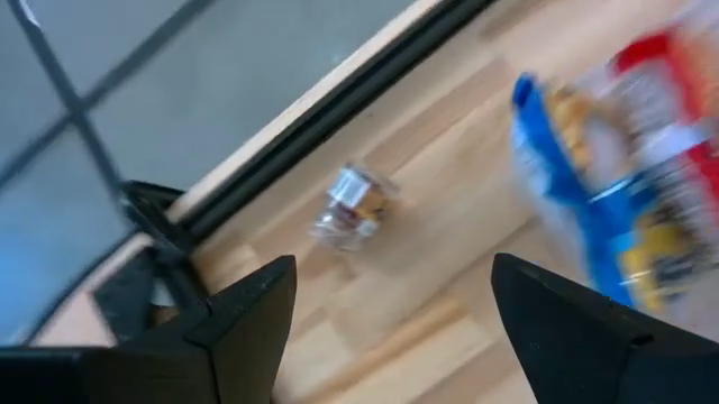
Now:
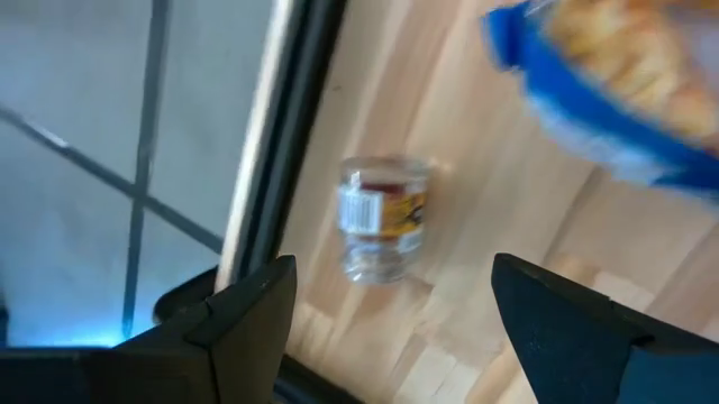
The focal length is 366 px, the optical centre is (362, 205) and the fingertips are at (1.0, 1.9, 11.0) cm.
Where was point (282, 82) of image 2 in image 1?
[337, 93]
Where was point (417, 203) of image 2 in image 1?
[385, 206]
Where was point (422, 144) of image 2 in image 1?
[404, 179]
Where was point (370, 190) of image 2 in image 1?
[363, 178]
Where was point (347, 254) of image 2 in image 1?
[322, 213]
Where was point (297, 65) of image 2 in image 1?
[353, 89]
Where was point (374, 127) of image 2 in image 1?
[381, 150]
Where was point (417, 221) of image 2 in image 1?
[379, 218]
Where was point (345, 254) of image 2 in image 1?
[320, 212]
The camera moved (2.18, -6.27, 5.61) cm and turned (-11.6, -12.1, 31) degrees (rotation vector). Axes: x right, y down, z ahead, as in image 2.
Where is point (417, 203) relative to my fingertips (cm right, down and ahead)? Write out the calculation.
In image 1: (385, 206)
Lens distortion: small
With the camera's turn undone = (385, 206) rotated by (11.6, 12.1, -31) degrees = (439, 99)
Disparity in y = 99 - 203 = -104 px
Pixels from centre = 99 - 205 = -106 px
Depth = (focal length * move down - pixels from centre * move ahead) / disparity = (366 * (-6.27) - (-106) * 5.61) / (-104) = (-2294.82 - (-594.66)) / (-104) = -1700.16 / (-104) = 16.3 cm
Right of the camera = (x - centre x) * depth / focal length = (417 - 362) * 16.3 / 366 = 2.4 cm
Down from the camera = (y - centre y) * depth / focal length = (203 - 205) * 16.3 / 366 = -0.1 cm
Offset = (right, down, depth) - fingertips = (2.4, -0.1, 16.3) - (1.0, 1.9, 11.0) = (1.4, -2.0, 5.3) cm
Would closing now pinch that exact spot? no
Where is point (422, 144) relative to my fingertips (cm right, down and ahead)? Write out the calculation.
In image 1: (404, 179)
Lens distortion: small
With the camera's turn undone = (404, 179) rotated by (11.6, 12.1, -31) degrees = (443, 62)
Disparity in y = 62 - 144 = -82 px
Pixels from centre = 62 - 205 = -143 px
Depth = (focal length * move down - pixels from centre * move ahead) / disparity = (366 * (-6.27) - (-143) * 5.61) / (-82) = (-2294.82 - (-802.23)) / (-82) = -1492.59 / (-82) = 18.2 cm
Right of the camera = (x - centre x) * depth / focal length = (422 - 362) * 18.2 / 366 = 3.0 cm
Down from the camera = (y - centre y) * depth / focal length = (144 - 205) * 18.2 / 366 = -3.0 cm
Offset = (right, down, depth) - fingertips = (3.0, -3.0, 18.2) - (1.0, 1.9, 11.0) = (2.0, -4.9, 7.2) cm
Would closing now pinch that exact spot? no
